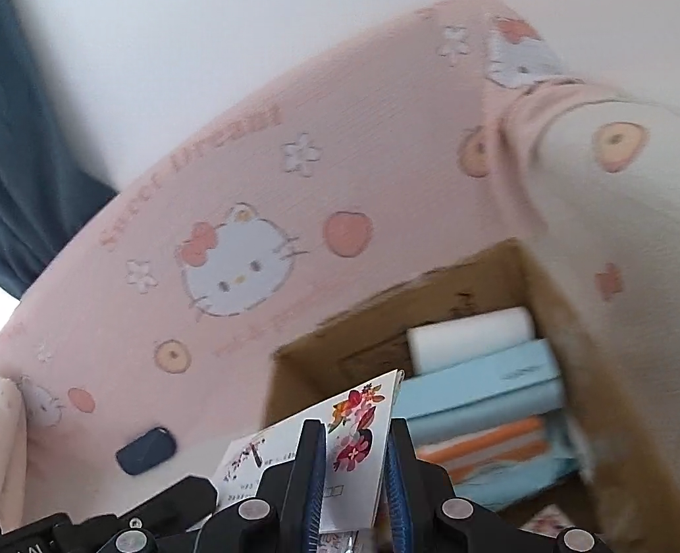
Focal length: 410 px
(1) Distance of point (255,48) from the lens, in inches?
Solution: 19.7 in
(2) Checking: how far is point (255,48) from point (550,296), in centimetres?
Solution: 49.2 cm
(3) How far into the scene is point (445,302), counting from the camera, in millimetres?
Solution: 350 mm
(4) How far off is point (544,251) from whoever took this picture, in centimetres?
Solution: 45.0 cm
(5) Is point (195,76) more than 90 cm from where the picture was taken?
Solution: no
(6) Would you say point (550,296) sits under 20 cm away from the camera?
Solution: no
